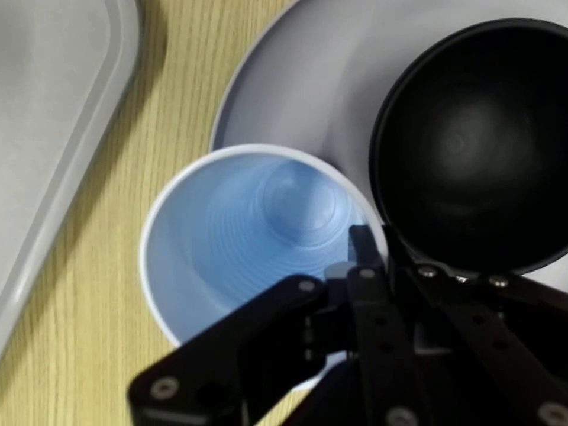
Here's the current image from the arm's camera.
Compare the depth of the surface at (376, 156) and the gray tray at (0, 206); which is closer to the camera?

The surface at (376, 156)

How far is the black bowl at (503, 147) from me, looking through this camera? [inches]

~9.7 inches

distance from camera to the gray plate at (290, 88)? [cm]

~24.8 centimetres

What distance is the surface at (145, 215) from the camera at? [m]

~0.277 metres

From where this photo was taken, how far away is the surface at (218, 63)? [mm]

~249 millimetres

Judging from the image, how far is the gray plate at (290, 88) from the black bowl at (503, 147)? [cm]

~12.8 centimetres

